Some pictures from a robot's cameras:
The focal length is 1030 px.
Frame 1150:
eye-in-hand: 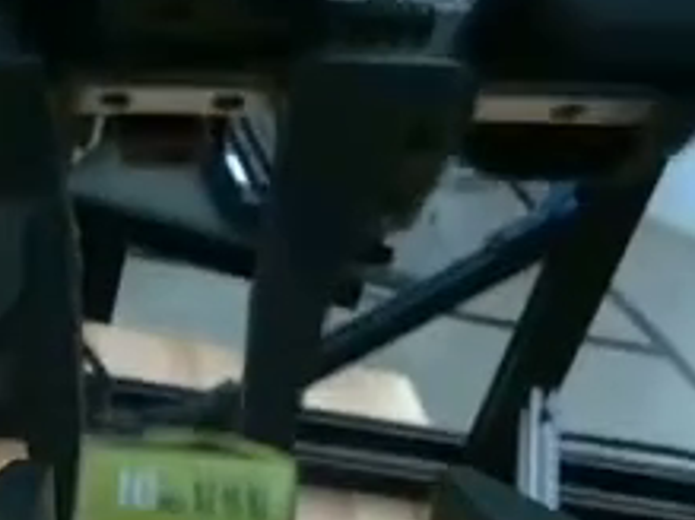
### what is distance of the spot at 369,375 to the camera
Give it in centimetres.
89.5

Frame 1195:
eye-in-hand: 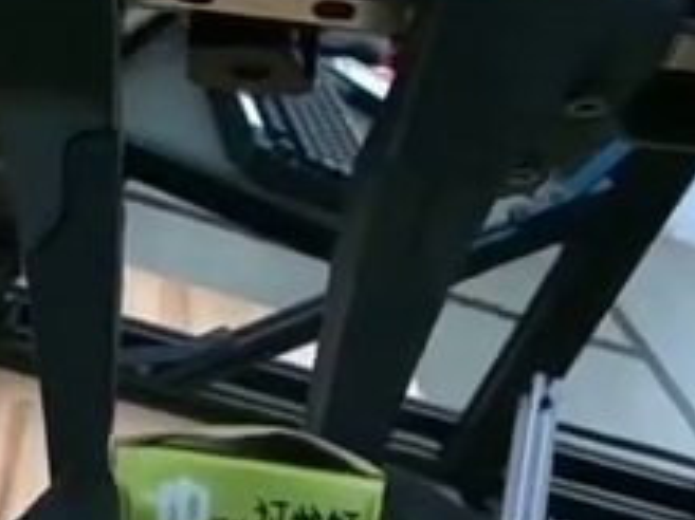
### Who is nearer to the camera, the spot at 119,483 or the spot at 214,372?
spot at 119,483

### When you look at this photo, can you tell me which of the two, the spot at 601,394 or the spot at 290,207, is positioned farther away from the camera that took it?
spot at 601,394

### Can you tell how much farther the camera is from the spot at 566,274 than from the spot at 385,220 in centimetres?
55.2

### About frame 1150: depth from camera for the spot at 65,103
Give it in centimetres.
16.8

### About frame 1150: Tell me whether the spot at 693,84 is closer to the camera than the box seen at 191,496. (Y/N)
N

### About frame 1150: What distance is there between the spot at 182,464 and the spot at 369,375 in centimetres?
76.4

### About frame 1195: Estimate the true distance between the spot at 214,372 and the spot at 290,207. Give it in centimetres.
28.3

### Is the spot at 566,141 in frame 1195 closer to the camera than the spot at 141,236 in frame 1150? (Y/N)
Y

